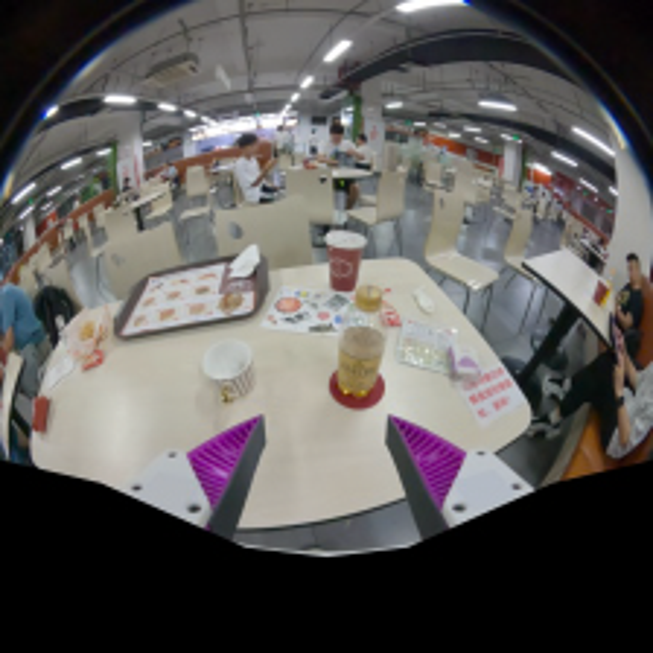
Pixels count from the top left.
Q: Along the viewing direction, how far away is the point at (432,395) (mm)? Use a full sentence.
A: From where the picture was taken, the point at (432,395) is about 380 millimetres away.
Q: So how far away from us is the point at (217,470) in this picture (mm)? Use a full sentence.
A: From the lens, the point at (217,470) is about 85 millimetres away.
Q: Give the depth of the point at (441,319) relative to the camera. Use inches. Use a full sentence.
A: The point at (441,319) has a depth from the camera of 20.7 inches.
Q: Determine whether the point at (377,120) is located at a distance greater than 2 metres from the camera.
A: Yes.
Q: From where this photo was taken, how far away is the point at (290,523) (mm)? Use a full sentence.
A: The distance between the lens and the point at (290,523) is 234 millimetres.
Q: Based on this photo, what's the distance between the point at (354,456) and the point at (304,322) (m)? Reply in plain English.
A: Straight-line distance, the point at (354,456) to the point at (304,322): 0.285 metres.
